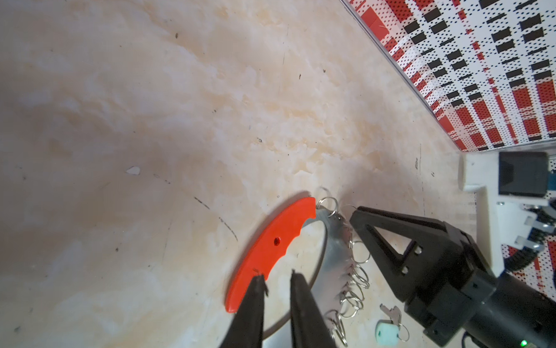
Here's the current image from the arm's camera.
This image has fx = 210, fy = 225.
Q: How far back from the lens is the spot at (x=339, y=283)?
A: 23.4 centimeters.
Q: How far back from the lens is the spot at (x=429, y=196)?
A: 41.4 centimeters.
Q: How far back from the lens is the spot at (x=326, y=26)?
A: 28.2 centimeters.
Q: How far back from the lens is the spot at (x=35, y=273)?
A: 10.7 centimeters.
